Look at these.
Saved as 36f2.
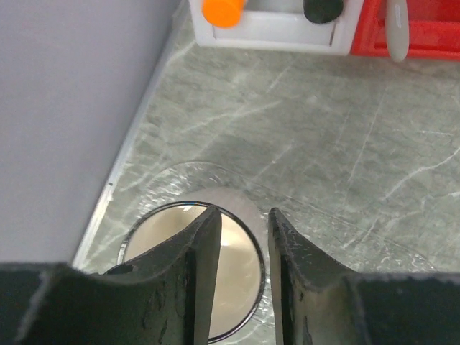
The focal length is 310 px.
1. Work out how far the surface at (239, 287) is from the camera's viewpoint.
7.5 inches.
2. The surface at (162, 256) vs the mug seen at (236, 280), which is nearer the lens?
The surface at (162, 256).
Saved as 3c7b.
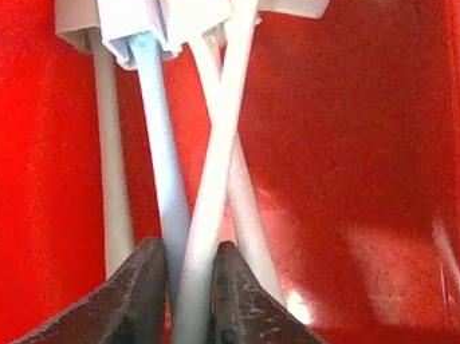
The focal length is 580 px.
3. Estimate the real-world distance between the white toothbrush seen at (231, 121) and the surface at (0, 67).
2.3 inches.
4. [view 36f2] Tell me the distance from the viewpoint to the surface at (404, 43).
7.9 inches.
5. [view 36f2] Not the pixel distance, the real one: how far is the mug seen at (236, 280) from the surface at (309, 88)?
6.8 inches.
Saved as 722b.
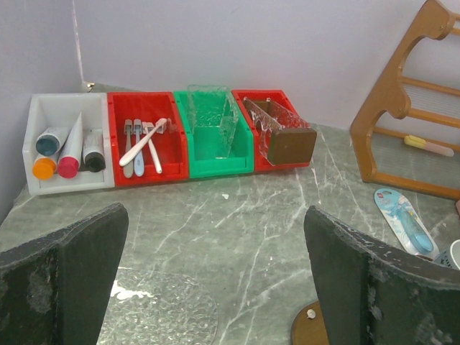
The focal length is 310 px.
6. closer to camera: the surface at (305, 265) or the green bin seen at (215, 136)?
The surface at (305, 265).
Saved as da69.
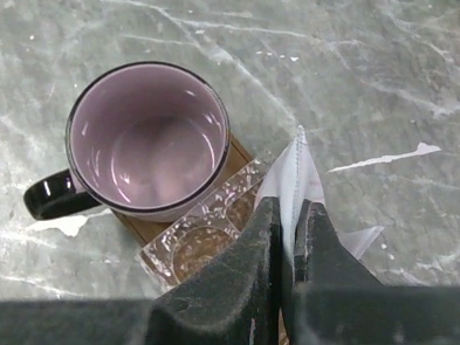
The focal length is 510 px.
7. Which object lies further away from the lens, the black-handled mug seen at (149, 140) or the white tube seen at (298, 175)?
The black-handled mug.
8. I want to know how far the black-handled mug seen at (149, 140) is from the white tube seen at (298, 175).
10.0 inches.
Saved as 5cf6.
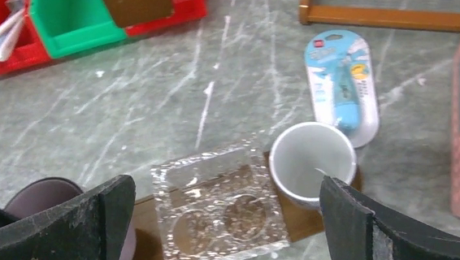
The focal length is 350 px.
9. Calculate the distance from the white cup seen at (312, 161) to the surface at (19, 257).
11.6 inches.
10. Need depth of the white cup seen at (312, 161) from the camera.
13.5 inches.
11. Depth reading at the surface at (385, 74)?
16.8 inches.
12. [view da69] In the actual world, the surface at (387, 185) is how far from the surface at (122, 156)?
8.2 inches.
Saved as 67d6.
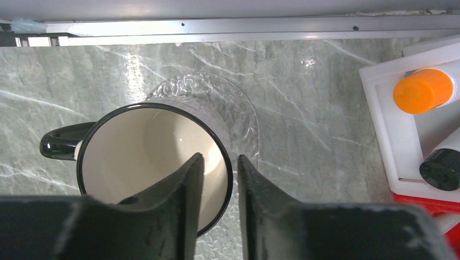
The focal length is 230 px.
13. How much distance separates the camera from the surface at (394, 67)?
6.7 inches.
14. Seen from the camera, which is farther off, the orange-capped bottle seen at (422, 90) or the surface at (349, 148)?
The surface at (349, 148).
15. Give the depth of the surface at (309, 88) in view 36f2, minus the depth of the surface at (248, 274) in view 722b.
-7.7 inches.
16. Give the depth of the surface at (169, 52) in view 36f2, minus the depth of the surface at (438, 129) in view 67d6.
3.2 inches.
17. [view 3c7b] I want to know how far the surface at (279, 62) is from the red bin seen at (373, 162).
1.6 inches.
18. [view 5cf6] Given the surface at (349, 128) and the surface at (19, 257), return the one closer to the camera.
The surface at (19, 257).
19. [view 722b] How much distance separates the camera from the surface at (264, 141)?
21.7 inches.
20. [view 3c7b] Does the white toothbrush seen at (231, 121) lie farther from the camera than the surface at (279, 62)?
No.
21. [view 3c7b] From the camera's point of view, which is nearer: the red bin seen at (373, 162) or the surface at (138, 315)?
The surface at (138, 315).
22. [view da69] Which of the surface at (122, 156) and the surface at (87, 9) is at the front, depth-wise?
The surface at (122, 156).
